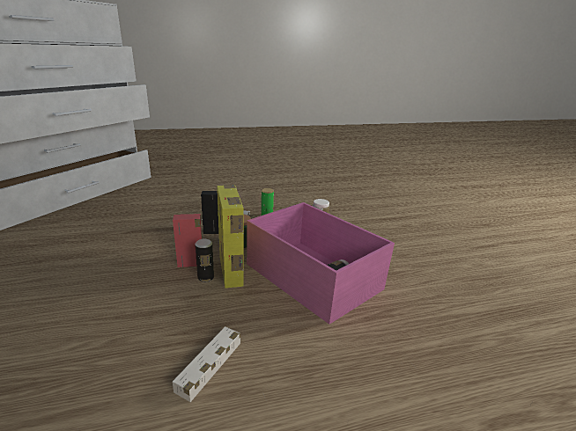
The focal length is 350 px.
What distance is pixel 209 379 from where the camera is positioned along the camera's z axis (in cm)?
77.1

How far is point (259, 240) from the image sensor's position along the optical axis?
44.10 inches

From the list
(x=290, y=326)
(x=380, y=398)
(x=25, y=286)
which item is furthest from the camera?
(x=25, y=286)

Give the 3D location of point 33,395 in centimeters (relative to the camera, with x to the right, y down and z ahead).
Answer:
(-54.3, 38.5, 70.2)

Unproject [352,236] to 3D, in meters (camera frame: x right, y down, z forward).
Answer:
(0.210, 0.069, 1.164)

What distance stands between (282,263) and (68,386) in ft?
2.02

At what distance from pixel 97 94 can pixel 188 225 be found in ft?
2.80

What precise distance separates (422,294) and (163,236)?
95.6 cm

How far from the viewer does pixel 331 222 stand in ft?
4.00

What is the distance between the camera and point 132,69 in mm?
1709

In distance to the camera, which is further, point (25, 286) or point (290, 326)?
point (25, 286)

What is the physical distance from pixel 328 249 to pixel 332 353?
0.45 meters

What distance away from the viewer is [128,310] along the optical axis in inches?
37.89

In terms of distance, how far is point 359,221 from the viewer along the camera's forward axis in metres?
1.59

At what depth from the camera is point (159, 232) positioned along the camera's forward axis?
4.547ft

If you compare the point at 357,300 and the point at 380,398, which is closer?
the point at 380,398

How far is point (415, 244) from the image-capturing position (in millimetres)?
1421

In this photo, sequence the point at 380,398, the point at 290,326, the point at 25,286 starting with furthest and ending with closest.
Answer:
the point at 25,286 → the point at 290,326 → the point at 380,398

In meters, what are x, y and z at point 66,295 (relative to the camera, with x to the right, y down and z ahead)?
(-0.660, 0.241, 0.999)

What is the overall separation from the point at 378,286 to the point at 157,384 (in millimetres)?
680

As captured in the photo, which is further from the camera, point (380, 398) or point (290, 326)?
point (290, 326)

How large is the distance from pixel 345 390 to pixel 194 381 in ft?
1.09

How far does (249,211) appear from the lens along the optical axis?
1.59 metres
